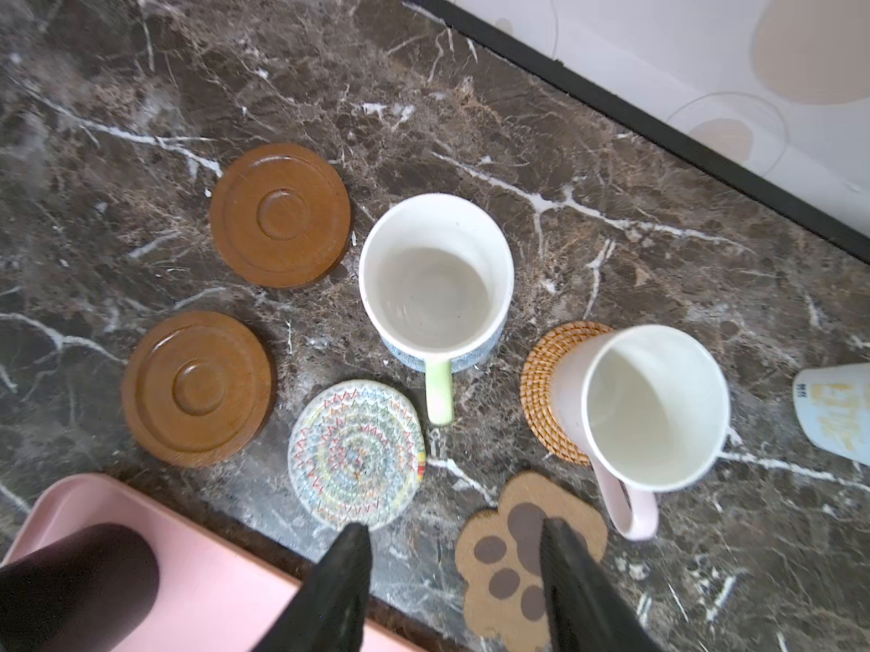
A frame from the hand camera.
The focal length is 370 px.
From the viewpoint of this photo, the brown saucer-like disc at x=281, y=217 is 299 millimeters away.
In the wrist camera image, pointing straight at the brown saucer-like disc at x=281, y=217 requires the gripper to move up.
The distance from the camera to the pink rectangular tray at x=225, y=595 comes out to 277 millimeters.
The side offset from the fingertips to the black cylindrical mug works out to 224 millimeters to the left.
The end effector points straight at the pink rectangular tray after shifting 172 millimeters to the left and 201 millimeters down.
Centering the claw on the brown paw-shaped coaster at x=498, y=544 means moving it 32 millimeters to the right and 179 millimeters down.
